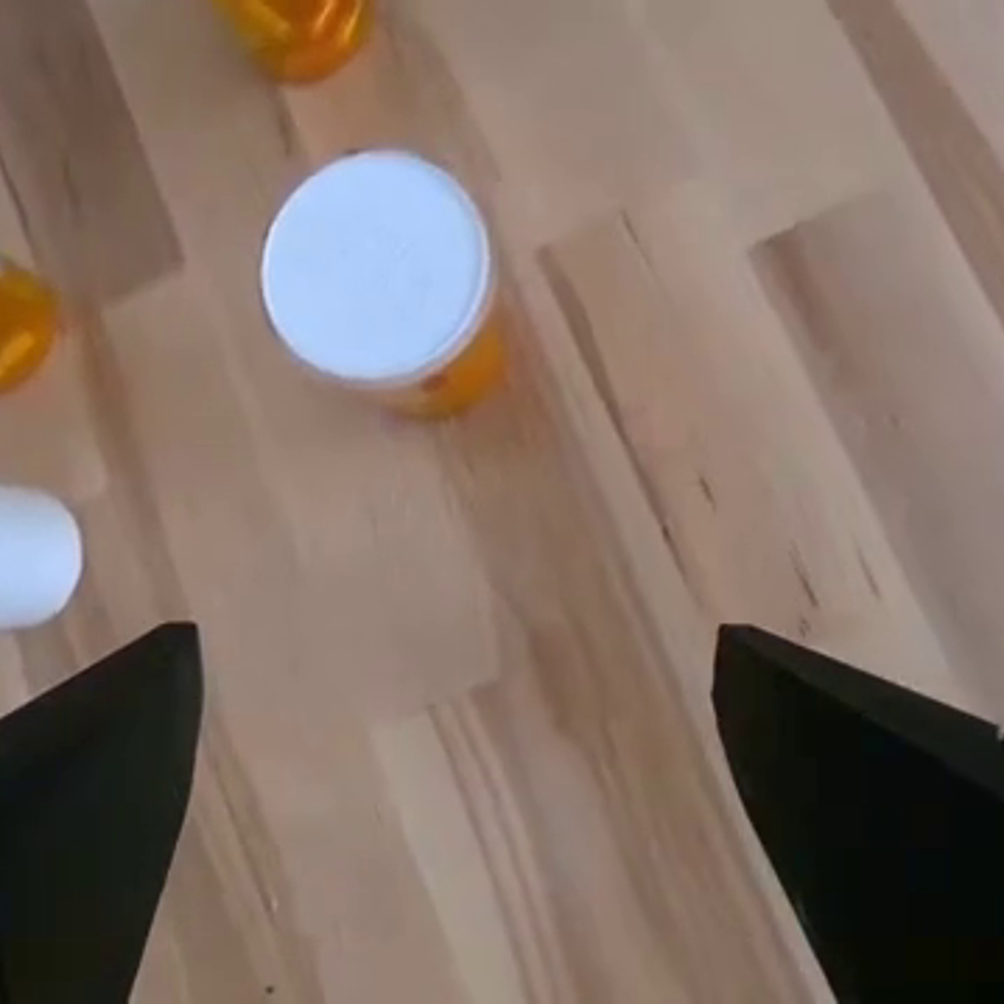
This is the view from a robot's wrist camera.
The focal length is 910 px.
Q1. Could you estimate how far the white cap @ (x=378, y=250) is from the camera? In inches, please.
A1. About 6.8 in

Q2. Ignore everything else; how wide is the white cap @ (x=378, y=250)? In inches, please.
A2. About 1.8 in

